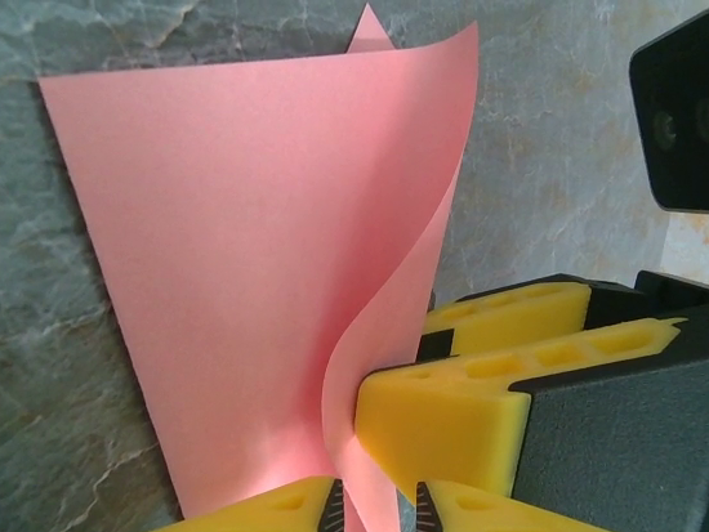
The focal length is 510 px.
Operator: vertical gripper-frame offset to the paper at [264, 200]?
Robot: Up: 0.050 m
Operator: So how far away from us is the paper in this picture?
Robot: ~0.091 m
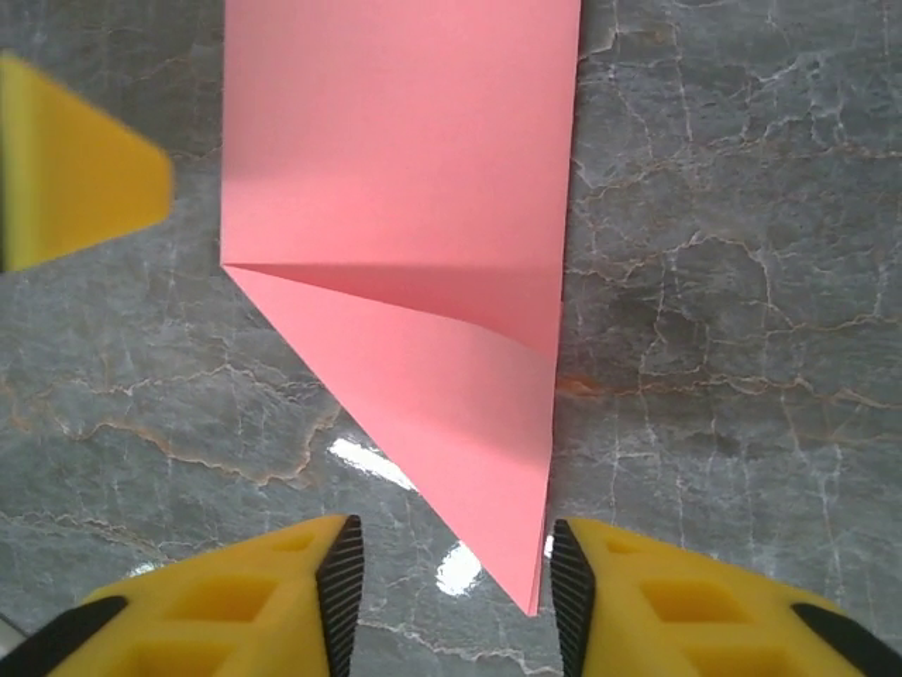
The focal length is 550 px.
Operator: vertical gripper-frame offset to the paper at [396, 161]?
Robot: Up: 0.046 m
Operator: So how far away from us is the paper at [396, 161] in this picture?
Robot: ~0.169 m
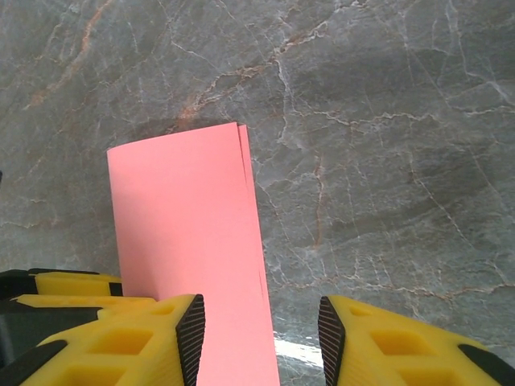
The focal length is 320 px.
Operator: So how far away from us is the pink paper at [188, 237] in this picture?
Robot: ~0.176 m
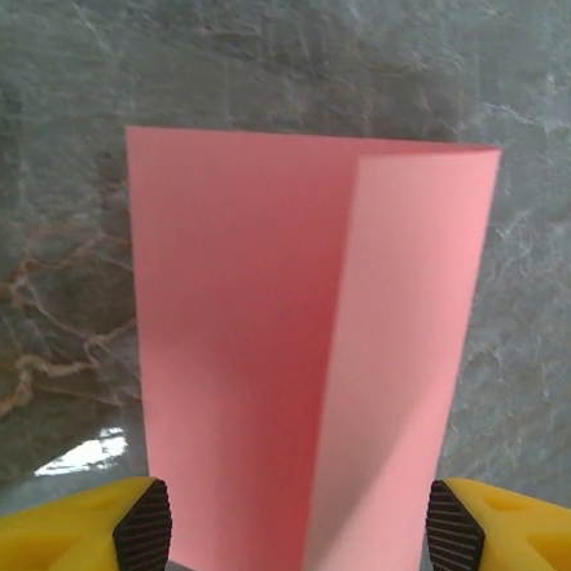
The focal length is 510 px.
Operator: So how far away from us is the paper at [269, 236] in this picture?
Robot: ~0.092 m
